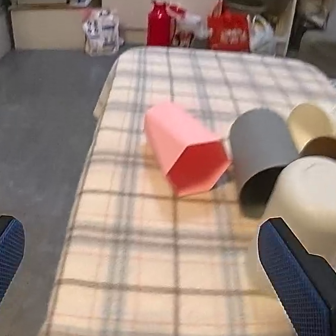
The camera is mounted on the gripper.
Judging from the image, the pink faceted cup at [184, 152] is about 0.107m long.
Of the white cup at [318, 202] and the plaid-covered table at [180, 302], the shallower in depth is the white cup.
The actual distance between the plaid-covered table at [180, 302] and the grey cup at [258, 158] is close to 0.138m.
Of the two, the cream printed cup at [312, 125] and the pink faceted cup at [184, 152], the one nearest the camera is the pink faceted cup.
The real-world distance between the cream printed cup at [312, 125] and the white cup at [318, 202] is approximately 0.196m.
